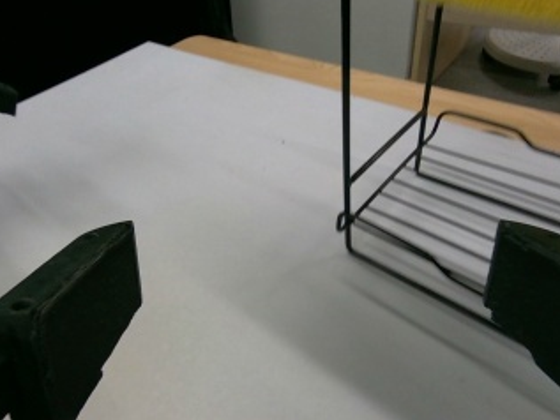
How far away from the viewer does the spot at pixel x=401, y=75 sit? 143.2 centimetres
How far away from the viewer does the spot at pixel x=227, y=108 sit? 45.8 centimetres
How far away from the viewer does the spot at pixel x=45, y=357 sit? 5.9 centimetres
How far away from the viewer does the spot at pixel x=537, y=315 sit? 7.9 centimetres
